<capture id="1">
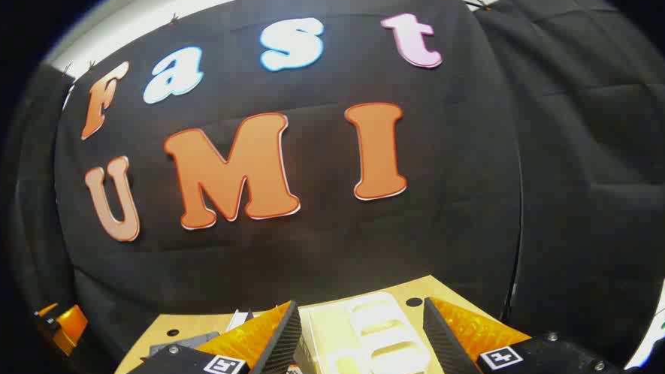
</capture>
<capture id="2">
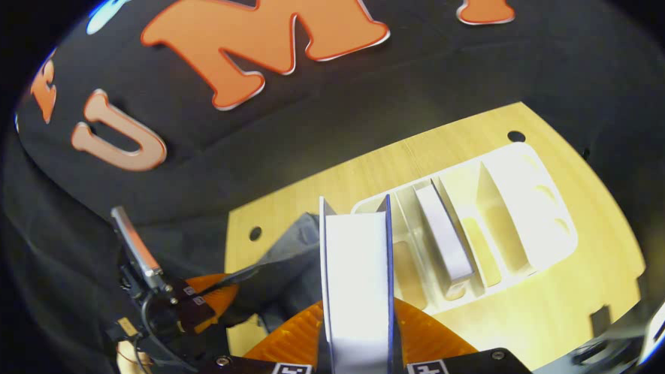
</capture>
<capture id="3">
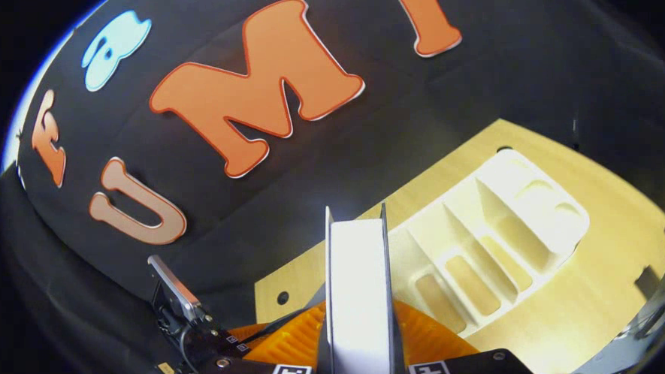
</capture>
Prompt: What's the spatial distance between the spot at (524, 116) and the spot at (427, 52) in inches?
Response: ~18.8 inches.

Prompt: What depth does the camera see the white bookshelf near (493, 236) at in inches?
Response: ~17.2 inches.

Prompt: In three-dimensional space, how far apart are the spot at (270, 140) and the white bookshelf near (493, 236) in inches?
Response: ~21.3 inches.

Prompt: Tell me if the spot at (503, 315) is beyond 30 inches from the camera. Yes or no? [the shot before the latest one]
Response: No.

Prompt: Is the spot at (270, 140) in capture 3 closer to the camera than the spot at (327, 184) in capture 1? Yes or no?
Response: Yes.

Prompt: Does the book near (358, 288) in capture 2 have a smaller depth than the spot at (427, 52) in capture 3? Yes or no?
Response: Yes.

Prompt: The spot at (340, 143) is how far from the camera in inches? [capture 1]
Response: ~26.9 inches.

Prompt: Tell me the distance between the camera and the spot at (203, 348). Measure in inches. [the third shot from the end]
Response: ~2.9 inches.

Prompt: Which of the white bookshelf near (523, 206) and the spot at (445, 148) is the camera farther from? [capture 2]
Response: The spot at (445, 148).

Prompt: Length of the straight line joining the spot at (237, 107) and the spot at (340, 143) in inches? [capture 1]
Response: ~12.9 inches.

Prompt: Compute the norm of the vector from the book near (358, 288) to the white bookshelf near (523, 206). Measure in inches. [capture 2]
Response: ~14.2 inches.

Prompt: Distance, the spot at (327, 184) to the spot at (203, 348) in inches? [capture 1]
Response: ~24.6 inches.

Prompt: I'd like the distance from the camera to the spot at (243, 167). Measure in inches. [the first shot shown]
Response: ~25.3 inches.

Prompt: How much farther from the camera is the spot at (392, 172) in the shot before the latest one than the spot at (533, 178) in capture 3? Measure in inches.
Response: 13.9 inches.

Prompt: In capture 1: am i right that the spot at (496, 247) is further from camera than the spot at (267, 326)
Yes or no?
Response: Yes.

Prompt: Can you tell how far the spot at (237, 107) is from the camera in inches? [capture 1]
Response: ~24.6 inches.

